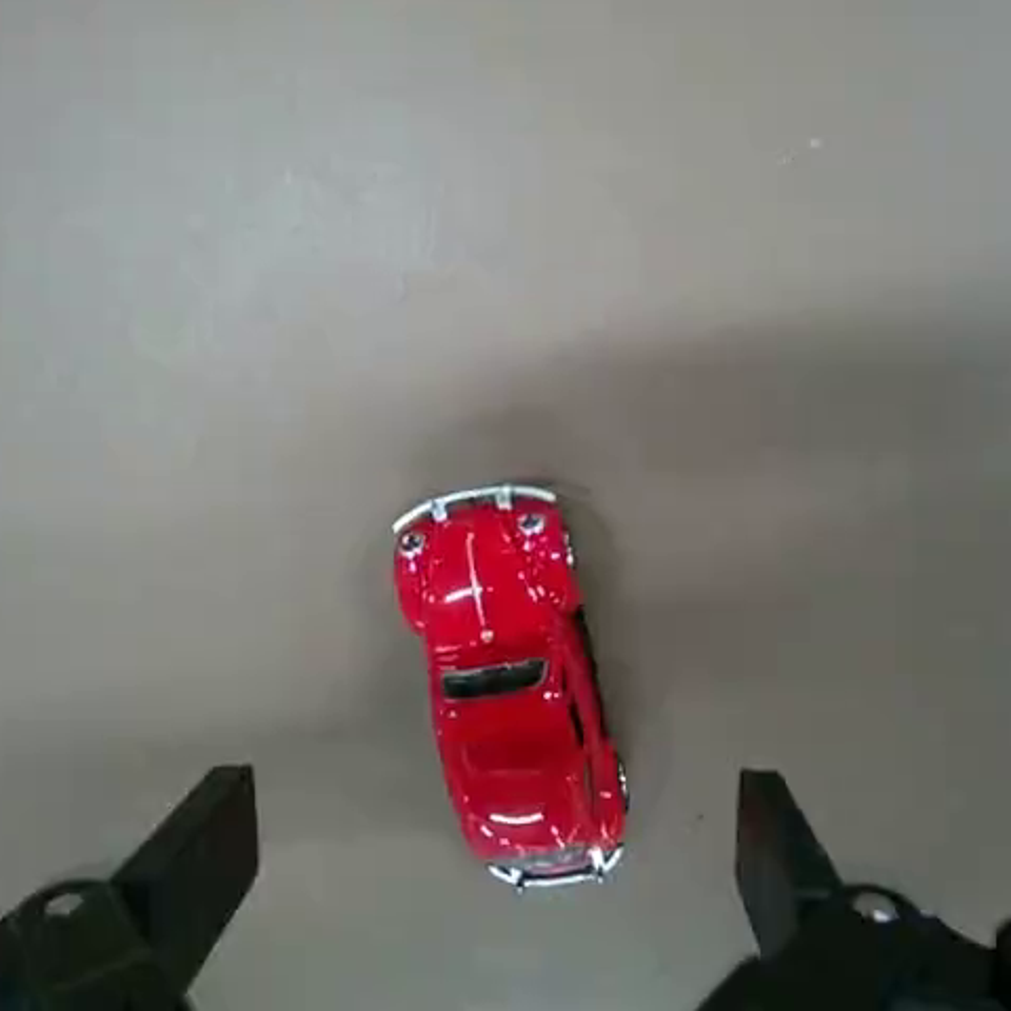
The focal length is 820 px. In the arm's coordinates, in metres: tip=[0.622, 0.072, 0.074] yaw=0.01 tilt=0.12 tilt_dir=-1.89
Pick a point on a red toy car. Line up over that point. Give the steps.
Red toy car: pixel (487, 590)
Where the gripper would land: (519, 687)
Error right in the picture ≈ -0.009 m
Error up in the picture ≈ 0.021 m
Picture right, in the arm's axes = (cos(yaw), sin(yaw)) = (cos(0.01), sin(0.01)) = (1.000, 0.010)
Picture up, in the arm's axes = (-sin(yaw), cos(yaw)) = (-0.010, 1.000)
Move = error right · picture right + error up · picture up = -0.009 · (1.000, 0.010) + 0.021 · (-0.010, 1.000) = (-0.009, 0.021) m
New position = tip + move = (0.622, 0.072) + (-0.009, 0.021) = (0.613, 0.093) m
Length of the move = √((-0.009)² + 0.021²) = 0.023 m
Lined up already (within 0.02 m)? 0.023 ≥ 0.02, so no
